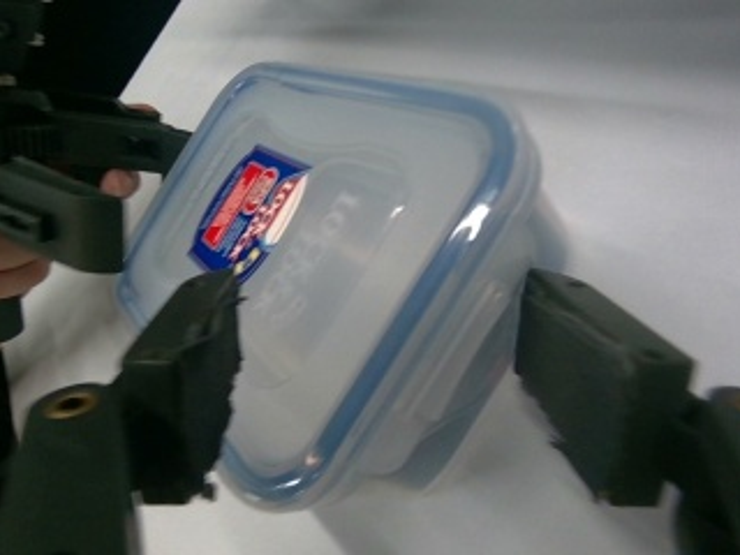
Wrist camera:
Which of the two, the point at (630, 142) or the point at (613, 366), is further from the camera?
The point at (630, 142) sits farther back.
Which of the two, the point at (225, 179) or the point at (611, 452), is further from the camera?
The point at (225, 179) sits farther back.
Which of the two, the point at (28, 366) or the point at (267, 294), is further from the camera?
The point at (28, 366) sits farther back.
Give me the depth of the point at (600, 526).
Approximately 10.5 cm.
